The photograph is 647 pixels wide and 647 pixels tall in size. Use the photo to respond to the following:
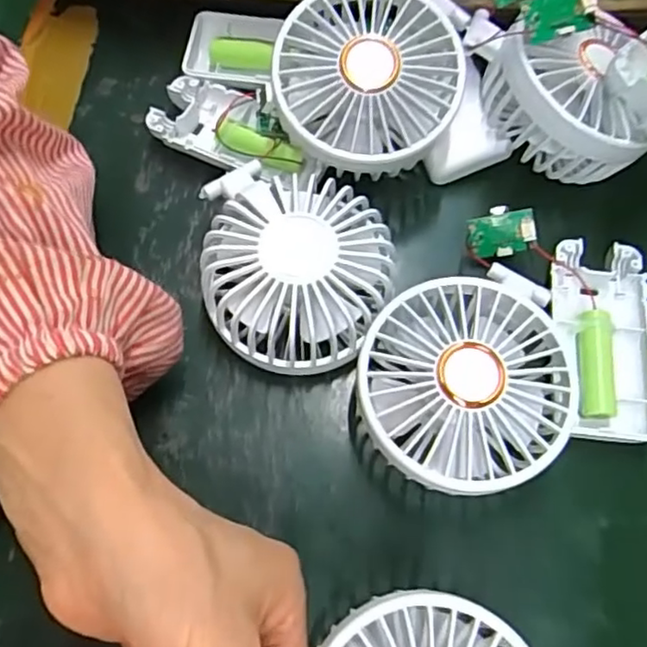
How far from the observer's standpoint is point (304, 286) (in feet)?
0.88

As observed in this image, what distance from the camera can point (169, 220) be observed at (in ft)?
1.07

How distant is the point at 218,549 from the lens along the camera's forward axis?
20.4 cm

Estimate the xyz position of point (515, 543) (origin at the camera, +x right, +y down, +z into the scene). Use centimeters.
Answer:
(8.1, 9.3, 27.2)

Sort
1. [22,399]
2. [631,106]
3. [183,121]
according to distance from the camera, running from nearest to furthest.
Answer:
1. [22,399]
2. [631,106]
3. [183,121]

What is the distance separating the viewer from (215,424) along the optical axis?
0.29 m

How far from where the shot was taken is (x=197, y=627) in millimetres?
189

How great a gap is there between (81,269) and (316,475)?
130 mm

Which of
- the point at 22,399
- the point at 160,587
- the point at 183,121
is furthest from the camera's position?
the point at 183,121

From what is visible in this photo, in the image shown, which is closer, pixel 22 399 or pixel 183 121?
pixel 22 399

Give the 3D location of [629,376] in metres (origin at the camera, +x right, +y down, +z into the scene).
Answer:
(0.138, 0.024, 0.289)

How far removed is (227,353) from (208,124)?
0.13 m

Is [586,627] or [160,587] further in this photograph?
[586,627]

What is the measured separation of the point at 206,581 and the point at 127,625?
26 mm

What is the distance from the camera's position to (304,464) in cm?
28.2

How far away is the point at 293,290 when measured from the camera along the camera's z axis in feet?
0.88

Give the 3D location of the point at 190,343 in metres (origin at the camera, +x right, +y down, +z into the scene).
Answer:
(-0.063, 0.010, 0.304)

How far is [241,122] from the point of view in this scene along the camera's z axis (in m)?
0.34

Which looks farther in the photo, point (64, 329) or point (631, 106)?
point (631, 106)

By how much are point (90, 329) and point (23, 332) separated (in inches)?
0.84

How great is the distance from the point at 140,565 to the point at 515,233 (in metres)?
0.22

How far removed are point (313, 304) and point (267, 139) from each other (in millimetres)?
104

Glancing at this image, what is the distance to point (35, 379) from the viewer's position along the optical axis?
0.21 metres
